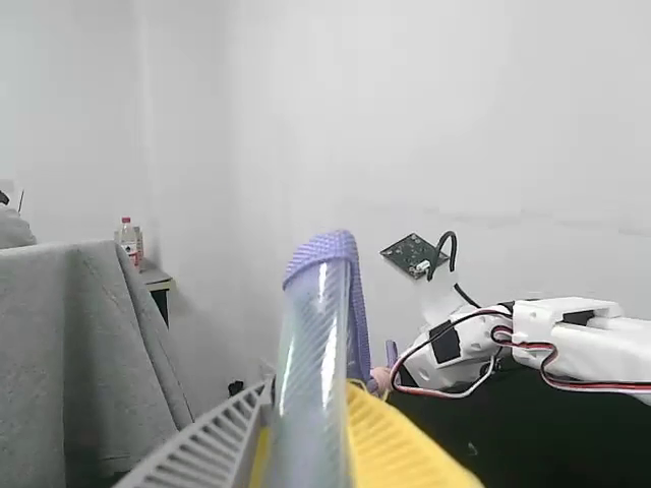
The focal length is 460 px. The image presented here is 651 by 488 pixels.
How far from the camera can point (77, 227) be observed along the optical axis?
6.083ft

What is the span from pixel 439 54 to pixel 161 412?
0.904 m

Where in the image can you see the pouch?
(323, 306)

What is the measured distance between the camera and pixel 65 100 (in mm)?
1792

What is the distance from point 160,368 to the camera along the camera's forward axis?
716 millimetres

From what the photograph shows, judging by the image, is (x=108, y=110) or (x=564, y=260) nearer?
(x=564, y=260)

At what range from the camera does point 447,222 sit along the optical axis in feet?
3.453

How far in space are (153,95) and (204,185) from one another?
0.417 metres

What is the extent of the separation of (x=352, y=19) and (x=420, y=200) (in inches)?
21.56

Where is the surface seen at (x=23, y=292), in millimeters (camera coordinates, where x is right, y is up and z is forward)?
(-352, -64, 562)

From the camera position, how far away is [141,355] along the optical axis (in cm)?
68.3

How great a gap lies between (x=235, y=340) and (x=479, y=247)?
1368mm

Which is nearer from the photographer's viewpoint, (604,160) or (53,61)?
(604,160)

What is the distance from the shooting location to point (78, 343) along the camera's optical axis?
0.607 meters

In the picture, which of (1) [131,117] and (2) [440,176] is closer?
(2) [440,176]

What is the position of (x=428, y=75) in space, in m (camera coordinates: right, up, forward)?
(0.261, 0.374, 1.062)

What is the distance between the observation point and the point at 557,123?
2.643 feet

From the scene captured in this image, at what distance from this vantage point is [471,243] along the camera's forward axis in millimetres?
992
